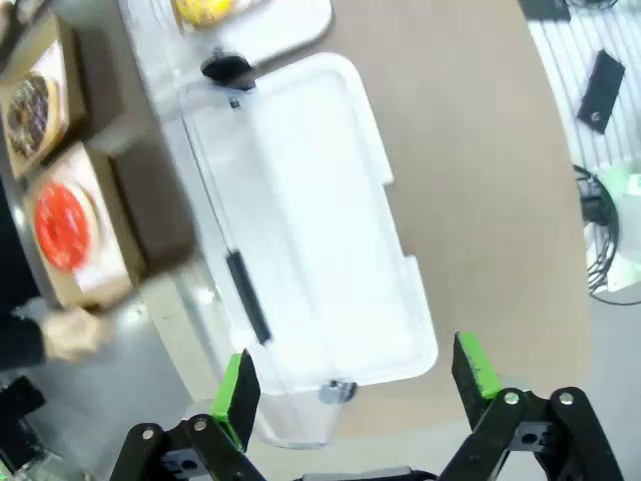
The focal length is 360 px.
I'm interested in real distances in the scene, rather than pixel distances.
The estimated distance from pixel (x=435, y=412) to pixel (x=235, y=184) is 472 mm.
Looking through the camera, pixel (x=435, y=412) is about 531 mm away.
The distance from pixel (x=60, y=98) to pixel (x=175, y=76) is 252 mm.
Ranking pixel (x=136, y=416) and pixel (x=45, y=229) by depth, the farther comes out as pixel (x=136, y=416).
